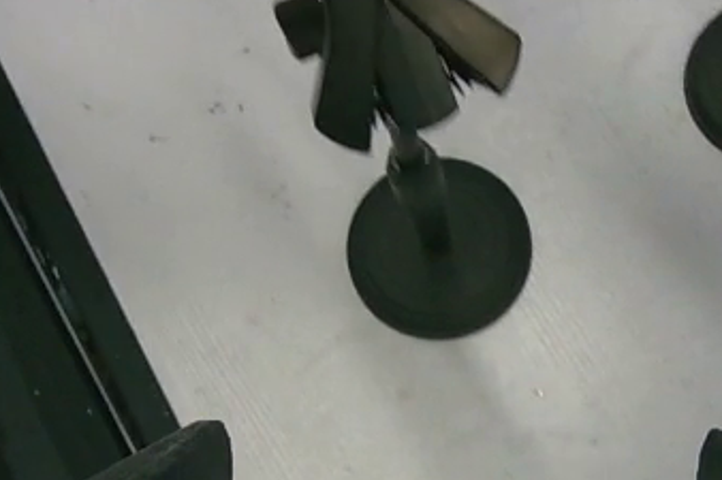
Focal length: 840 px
[request] Would a move to the left bring the gripper in line with the black shock-mount stand located at 438,242?
[reply] yes
[request] Forward gap along the approach axis between gripper tips and the black shock-mount stand located at 438,242? (in cm) Answer in a sentence.
[reply] The approach-axis offset between the TCP and the black shock-mount stand located at 438,242 is 27.3 centimeters.
